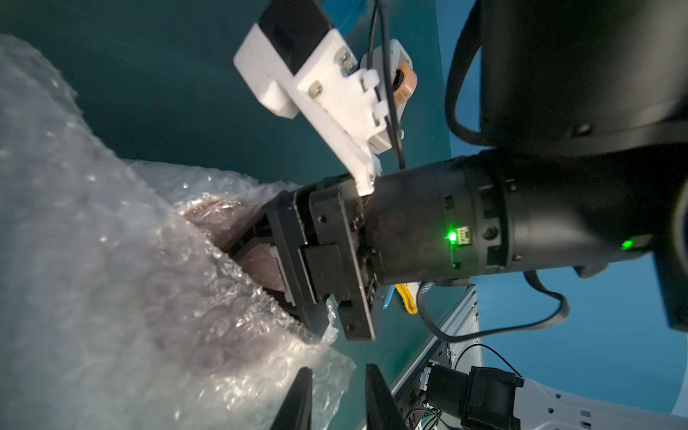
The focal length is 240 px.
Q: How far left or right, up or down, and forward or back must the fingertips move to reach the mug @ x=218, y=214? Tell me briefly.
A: Looks like 64 mm to the left, 35 mm up and 51 mm forward.
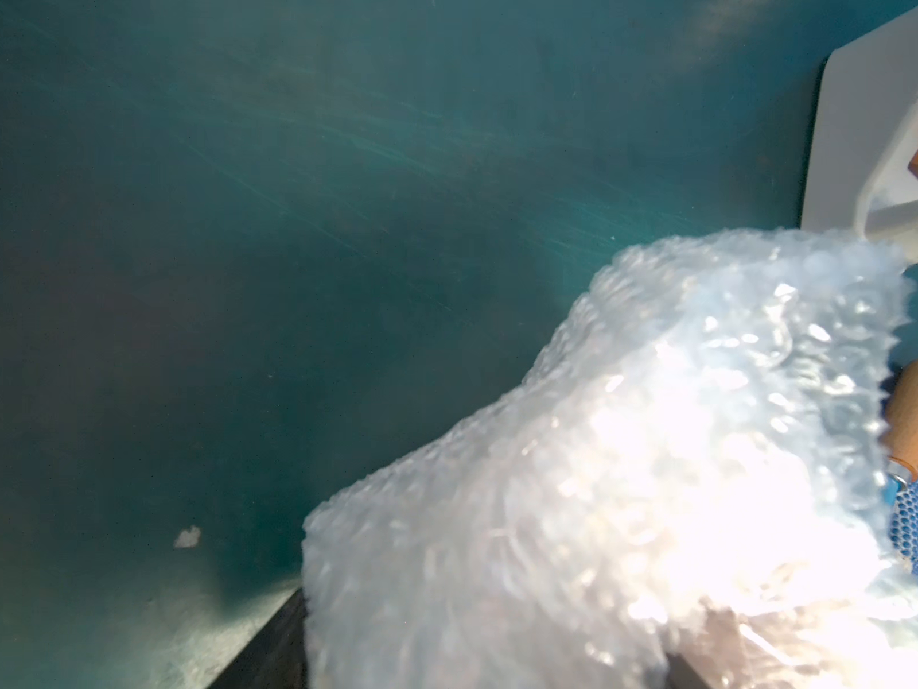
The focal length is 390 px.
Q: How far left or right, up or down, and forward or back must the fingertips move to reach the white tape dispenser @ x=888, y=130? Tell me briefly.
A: Looks like 196 mm to the right, 95 mm up and 137 mm forward.
